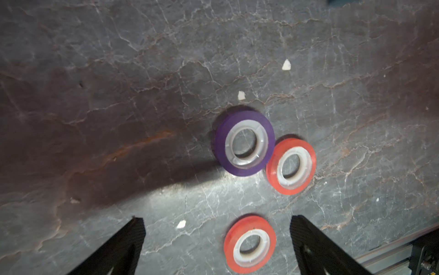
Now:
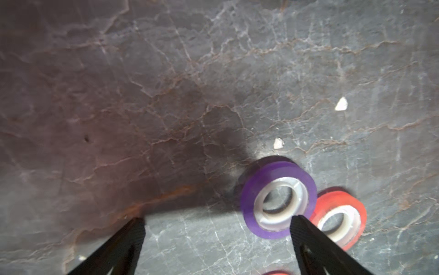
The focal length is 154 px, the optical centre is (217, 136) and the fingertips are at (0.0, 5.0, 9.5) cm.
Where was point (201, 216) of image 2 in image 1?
[182, 159]
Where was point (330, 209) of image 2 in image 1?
[287, 150]
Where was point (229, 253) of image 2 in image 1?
[208, 195]
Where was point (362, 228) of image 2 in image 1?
[314, 169]
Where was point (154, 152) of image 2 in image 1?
[139, 99]
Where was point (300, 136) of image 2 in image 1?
[257, 90]
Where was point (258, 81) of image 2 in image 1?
[221, 43]
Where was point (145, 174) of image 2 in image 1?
[133, 119]
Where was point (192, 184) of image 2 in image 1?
[173, 129]
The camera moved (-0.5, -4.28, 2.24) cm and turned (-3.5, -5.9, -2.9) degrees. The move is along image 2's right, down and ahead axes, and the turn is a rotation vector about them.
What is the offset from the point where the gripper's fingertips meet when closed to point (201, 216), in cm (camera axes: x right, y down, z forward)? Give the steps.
Match in image 1: (182, 159)
Lens distortion: small
Corrected for the turn = (182, 159) rotated by (3.5, 5.9, 2.9) degrees = (198, 148)
Shift in y = 148 - 216 = -68 px
Pixels from centre = 148 - 136 = 12 px
Depth = (focal length * move down - pixels from centre * move ahead) / shift = (154 * (-4.28) - 12 * 2.24) / (-68) = (-659.12 - 26.88) / (-68) = -686 / (-68) = 10.1 cm
Right of the camera: about -1.1 cm
Down from the camera: about 4.9 cm
Offset = (right, down, depth) - fingertips = (-1.1, 4.9, 10.1) - (0.0, 5.0, 9.5) = (-1.1, -0.1, 0.6) cm
Between the fingers? maybe
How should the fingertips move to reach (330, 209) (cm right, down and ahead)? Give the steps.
Match in image 1: (287, 150)
Lens distortion: small
Corrected for the turn = (287, 150) rotated by (3.5, 5.9, 2.9) degrees = (306, 145)
Shift in y = 145 - 209 = -64 px
Pixels from centre = 145 - 136 = 9 px
Depth = (focal length * move down - pixels from centre * move ahead) / shift = (154 * (-4.28) - 9 * 2.24) / (-64) = (-659.12 - 20.16) / (-64) = -679.28 / (-64) = 10.6 cm
Right of the camera: about 7.8 cm
Down from the camera: about 4.7 cm
Offset = (right, down, depth) - fingertips = (7.8, 4.7, 10.6) - (0.0, 5.0, 9.5) = (7.8, -0.3, 1.1) cm
Between the fingers? no
